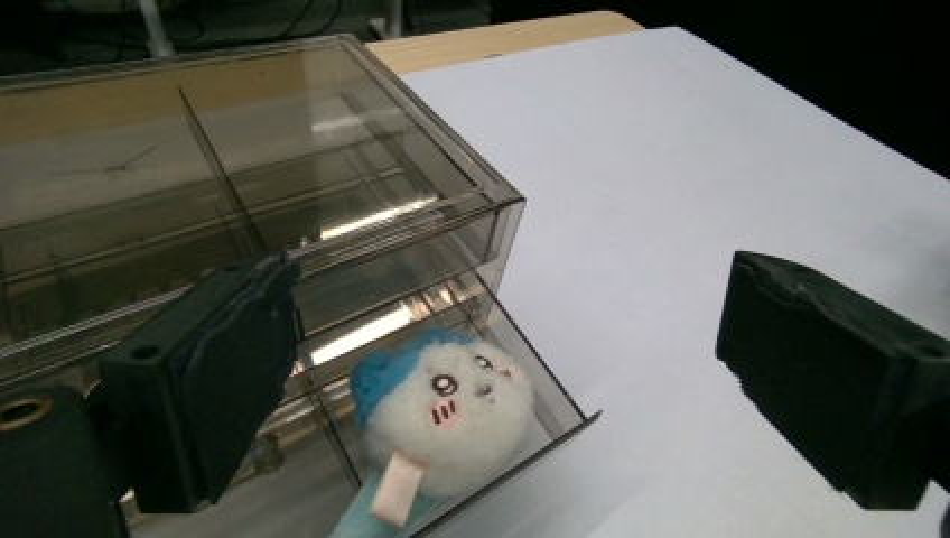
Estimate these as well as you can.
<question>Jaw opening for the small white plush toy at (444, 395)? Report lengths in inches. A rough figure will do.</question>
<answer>2 in</answer>
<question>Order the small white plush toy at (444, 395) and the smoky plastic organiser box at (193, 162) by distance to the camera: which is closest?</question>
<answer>The small white plush toy</answer>
